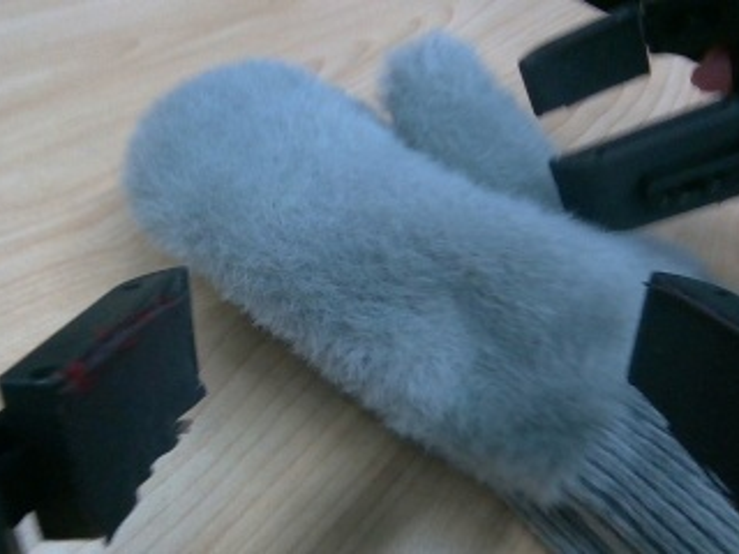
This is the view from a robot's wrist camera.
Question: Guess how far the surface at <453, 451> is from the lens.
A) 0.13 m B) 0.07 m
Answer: A

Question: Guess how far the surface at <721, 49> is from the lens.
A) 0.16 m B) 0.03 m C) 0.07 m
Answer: A

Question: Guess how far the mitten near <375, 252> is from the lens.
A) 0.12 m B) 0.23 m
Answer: A

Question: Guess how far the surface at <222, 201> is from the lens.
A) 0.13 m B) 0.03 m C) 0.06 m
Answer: A

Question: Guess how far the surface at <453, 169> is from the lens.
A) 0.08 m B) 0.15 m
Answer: B

